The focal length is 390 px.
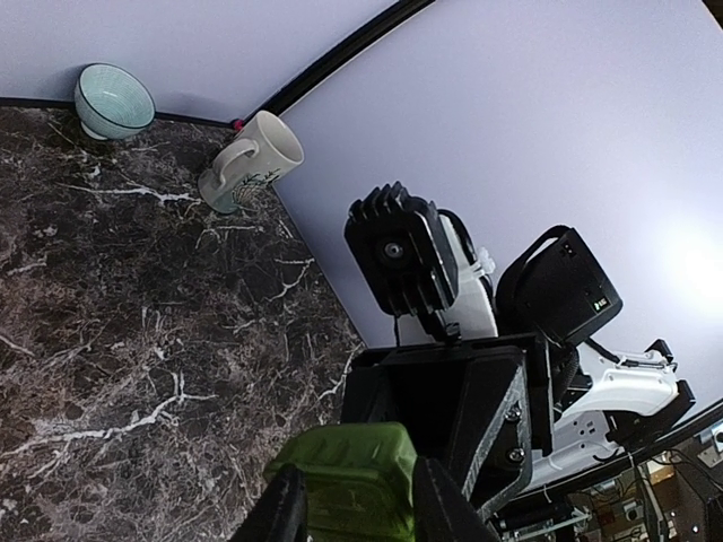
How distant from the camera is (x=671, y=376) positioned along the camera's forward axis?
1.039 feet

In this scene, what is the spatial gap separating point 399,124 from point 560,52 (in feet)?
1.107

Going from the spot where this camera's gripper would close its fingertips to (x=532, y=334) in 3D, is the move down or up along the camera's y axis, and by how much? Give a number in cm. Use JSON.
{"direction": "up", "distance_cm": 2.5}

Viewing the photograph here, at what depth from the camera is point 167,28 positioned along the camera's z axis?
392 millimetres

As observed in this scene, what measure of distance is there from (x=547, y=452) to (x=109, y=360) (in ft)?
1.126

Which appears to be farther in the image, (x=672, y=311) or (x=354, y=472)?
(x=672, y=311)

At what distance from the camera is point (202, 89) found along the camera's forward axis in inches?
22.35

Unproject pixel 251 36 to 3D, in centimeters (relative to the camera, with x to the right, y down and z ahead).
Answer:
(-15.6, -36.6, 51.2)

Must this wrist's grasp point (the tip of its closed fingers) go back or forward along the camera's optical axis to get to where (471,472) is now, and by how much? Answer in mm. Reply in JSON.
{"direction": "forward", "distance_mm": 20}

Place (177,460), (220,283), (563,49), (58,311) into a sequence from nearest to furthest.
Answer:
1. (58,311)
2. (177,460)
3. (220,283)
4. (563,49)

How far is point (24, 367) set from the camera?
223 millimetres

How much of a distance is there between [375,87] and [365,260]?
632mm

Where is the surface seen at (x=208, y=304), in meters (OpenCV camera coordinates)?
(-0.169, 0.037, 0.437)

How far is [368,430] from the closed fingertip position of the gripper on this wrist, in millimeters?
14

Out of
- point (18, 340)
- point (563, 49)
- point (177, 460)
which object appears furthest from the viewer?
point (563, 49)

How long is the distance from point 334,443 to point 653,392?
37.8 centimetres

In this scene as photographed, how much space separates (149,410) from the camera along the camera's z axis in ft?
1.006

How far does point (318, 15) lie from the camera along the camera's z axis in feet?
1.778

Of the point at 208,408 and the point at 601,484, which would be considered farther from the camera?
the point at 601,484

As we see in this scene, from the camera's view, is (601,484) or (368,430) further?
(601,484)

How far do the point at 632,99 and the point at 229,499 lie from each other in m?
0.831

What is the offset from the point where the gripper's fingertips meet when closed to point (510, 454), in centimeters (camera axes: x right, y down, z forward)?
(6.4, 2.3, 5.0)

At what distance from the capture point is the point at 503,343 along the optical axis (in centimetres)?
16.7

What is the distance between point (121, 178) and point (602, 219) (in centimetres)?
73.8

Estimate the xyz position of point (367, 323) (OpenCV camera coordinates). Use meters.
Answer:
(0.030, 0.098, 0.744)

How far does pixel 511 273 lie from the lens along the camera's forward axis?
0.240m

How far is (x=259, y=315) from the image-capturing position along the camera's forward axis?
504 mm
